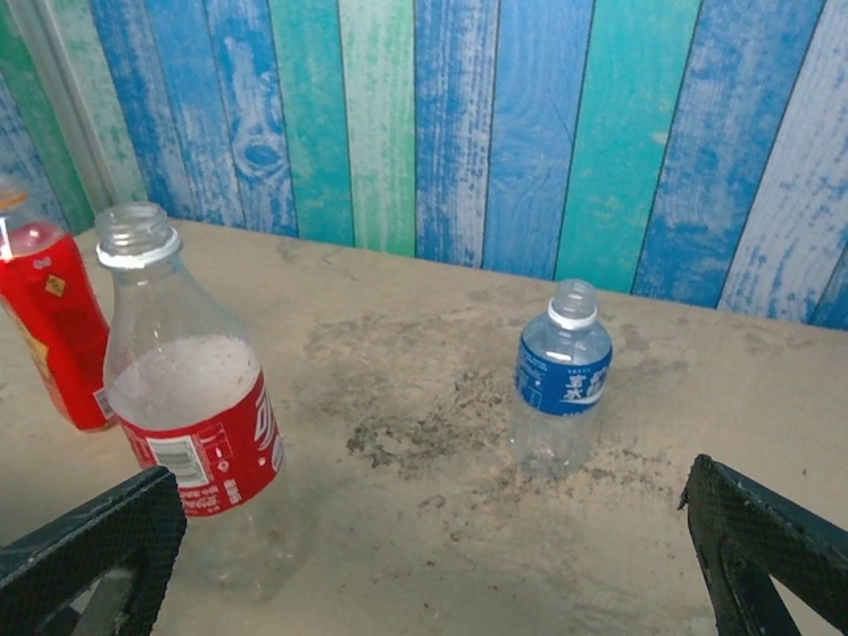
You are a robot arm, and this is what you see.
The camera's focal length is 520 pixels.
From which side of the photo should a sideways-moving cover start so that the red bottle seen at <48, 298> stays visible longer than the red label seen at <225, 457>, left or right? right
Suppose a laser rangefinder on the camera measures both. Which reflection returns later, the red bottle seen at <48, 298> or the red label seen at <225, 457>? the red bottle
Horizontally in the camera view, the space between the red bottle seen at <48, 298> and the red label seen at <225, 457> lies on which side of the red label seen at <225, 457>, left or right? left
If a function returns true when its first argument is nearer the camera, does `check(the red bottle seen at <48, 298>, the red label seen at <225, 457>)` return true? no
